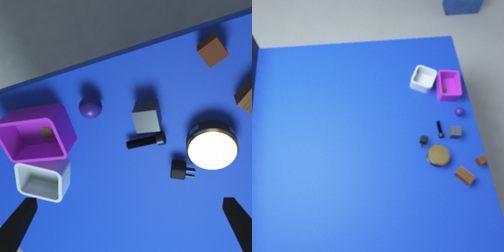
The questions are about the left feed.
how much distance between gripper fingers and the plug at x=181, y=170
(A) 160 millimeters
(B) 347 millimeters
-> B
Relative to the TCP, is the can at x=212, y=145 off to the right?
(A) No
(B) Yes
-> B
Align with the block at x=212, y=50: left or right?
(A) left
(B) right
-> B
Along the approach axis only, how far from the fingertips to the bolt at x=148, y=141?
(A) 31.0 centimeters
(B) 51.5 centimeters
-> A
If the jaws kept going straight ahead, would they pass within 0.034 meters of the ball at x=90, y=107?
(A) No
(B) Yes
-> A
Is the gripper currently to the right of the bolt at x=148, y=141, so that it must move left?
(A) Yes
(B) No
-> B
